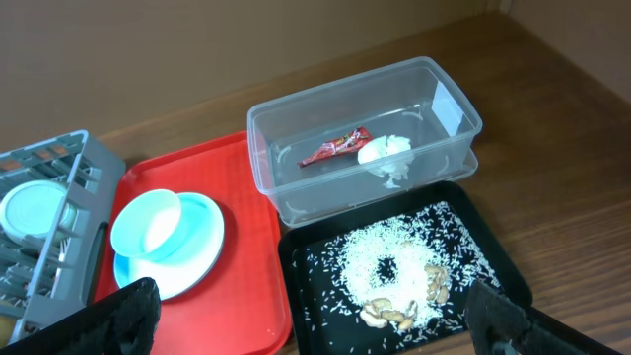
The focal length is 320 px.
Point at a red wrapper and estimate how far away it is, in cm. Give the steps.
Position in the image: (347, 144)
Edge pixels: (299, 164), (369, 134)
Span in pixels = √((369 - 299)² + (164 - 134)²) = 76 px
Real span ≈ 13.1 cm
Depth = focal length × real span / span in pixels = 320 × 13.1 / 76 = 55.2 cm
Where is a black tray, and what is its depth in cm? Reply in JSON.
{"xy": [351, 334], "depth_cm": 39.3}
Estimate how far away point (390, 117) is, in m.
0.585
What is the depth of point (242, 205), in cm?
54.0
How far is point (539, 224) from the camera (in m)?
0.427
